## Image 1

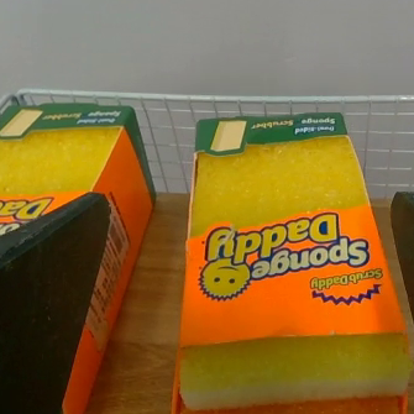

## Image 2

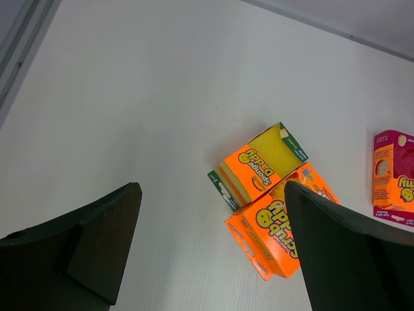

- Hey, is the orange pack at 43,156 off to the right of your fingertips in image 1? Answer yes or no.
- no
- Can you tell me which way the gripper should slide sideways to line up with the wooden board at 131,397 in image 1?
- left
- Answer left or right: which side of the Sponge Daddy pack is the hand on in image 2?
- left
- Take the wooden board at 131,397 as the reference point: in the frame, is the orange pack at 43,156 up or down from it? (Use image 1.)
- up
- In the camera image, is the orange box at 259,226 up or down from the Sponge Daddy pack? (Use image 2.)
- down
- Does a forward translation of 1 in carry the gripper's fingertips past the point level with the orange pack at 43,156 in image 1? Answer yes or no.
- no
